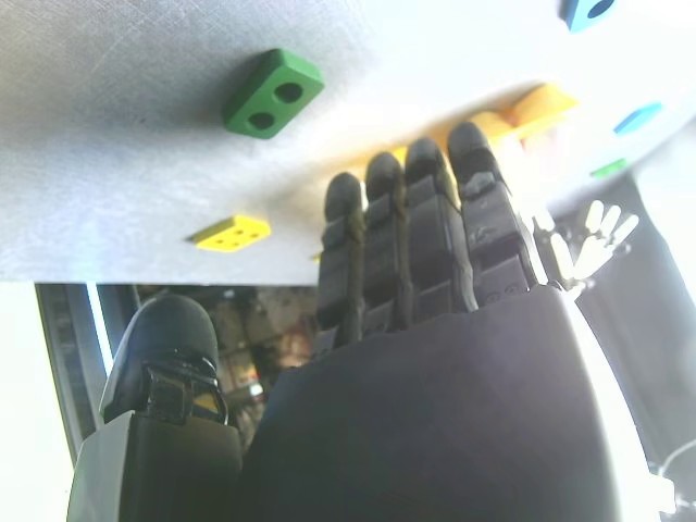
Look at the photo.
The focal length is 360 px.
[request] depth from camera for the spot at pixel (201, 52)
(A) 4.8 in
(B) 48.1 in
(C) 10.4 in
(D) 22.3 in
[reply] (A)
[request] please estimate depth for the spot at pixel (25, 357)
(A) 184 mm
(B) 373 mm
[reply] (B)
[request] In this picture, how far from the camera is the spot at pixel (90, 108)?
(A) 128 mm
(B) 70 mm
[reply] (A)
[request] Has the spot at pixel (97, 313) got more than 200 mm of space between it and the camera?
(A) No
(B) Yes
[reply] (B)
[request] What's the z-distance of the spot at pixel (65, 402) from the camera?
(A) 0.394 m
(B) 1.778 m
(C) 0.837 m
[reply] (A)
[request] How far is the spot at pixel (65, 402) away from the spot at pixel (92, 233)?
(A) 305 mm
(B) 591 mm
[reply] (A)
